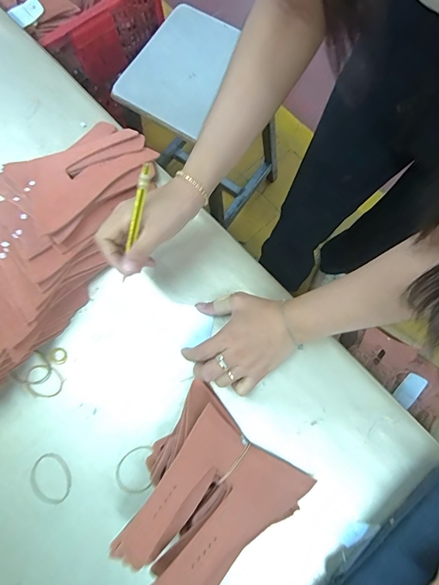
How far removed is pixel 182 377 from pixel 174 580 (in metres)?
0.195

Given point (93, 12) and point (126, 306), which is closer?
point (126, 306)

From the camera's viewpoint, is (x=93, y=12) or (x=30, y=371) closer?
(x=30, y=371)

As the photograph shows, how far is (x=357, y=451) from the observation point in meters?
0.406

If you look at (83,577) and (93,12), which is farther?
(93,12)

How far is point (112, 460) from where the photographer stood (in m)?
0.416

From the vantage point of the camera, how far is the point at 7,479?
414 millimetres

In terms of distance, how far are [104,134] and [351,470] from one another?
534 mm

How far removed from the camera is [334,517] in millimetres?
397

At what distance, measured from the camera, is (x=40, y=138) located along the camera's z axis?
51.2cm

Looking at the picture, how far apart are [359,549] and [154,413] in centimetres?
26.1

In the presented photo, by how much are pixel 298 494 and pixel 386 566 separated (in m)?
0.100

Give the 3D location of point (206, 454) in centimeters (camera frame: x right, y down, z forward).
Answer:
(-1.4, 16.7, 37.0)

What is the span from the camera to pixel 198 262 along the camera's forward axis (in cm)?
46.8

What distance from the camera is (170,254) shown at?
0.469 m

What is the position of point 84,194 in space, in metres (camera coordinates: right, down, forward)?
(-0.167, -0.122, 0.444)

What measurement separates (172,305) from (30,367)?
0.623ft

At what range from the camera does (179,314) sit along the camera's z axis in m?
0.455

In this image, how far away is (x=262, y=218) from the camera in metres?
1.238

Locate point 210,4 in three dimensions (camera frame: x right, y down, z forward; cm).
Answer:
(-4.4, -141.6, 175.7)

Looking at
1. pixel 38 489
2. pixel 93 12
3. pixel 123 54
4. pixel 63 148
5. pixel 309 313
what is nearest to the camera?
pixel 309 313

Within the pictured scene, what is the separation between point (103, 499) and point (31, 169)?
0.423 metres

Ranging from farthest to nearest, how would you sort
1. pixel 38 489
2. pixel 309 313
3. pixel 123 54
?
pixel 123 54 > pixel 38 489 > pixel 309 313
